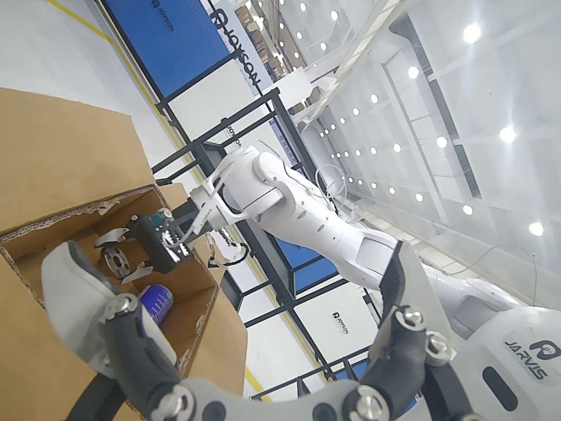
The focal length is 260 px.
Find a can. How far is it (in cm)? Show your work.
Position in the image: (157, 298)
Edges: (147, 285), (167, 313)
Span in pixels = √((167 - 147)² + (313 - 285)²) = 34 px
Physical span ≈ 6.2 cm
Distance = focal length × physical span / span in pixels = 260 × 6.2 / 34 = 47.4 cm
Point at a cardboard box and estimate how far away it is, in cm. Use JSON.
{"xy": [51, 171], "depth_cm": 24.4}
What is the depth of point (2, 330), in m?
0.145
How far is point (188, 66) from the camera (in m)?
2.763
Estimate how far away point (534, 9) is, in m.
2.917
